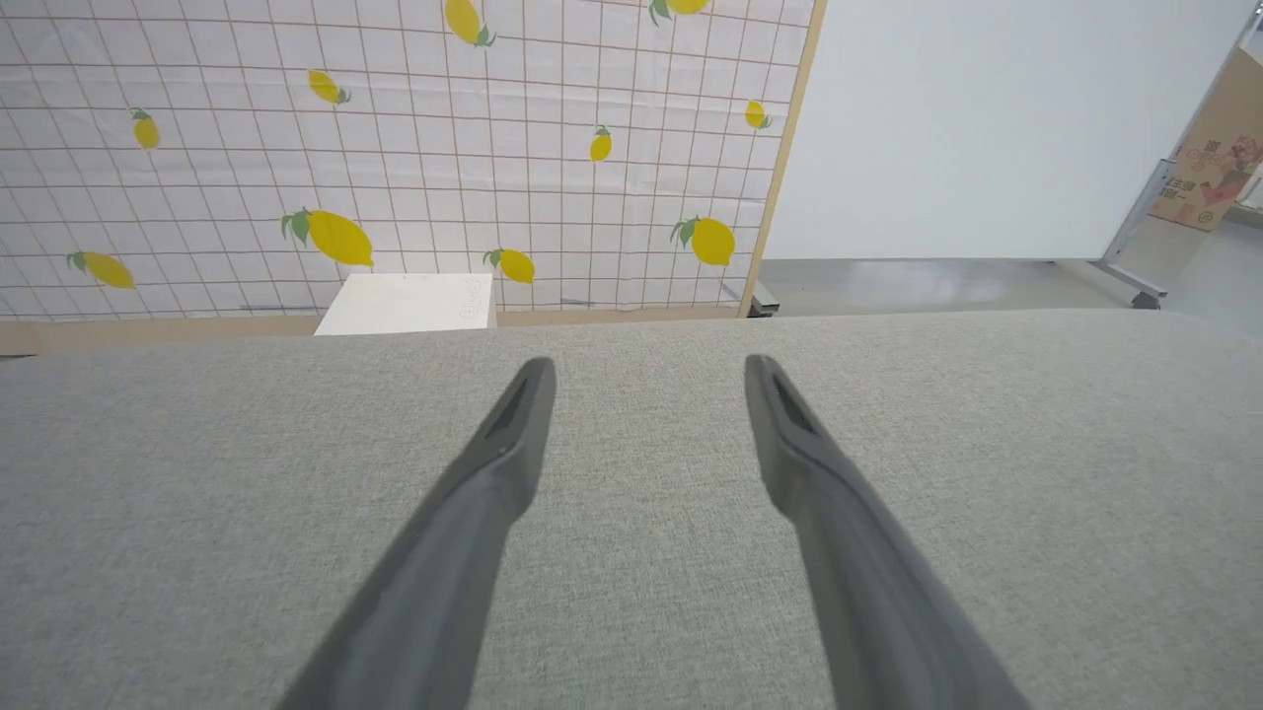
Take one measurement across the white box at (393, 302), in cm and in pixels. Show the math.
True size ~ 23.3 cm
Endpoints: (332, 304), (492, 300)
Size in the image = sqrt((492 - 332)**2 + (304 - 300)**2) = 160 px
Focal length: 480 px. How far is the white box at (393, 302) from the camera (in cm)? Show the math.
Distance = focal length * true size / size in the image = 480 * 23.3 / 160 = 69.9 cm
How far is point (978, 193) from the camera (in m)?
1.115
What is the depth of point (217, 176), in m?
0.642
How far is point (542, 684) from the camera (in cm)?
14.4
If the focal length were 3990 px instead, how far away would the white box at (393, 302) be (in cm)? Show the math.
Distance = focal length * true size / size in the image = 3990 * 23.3 / 160 = 581.0 cm
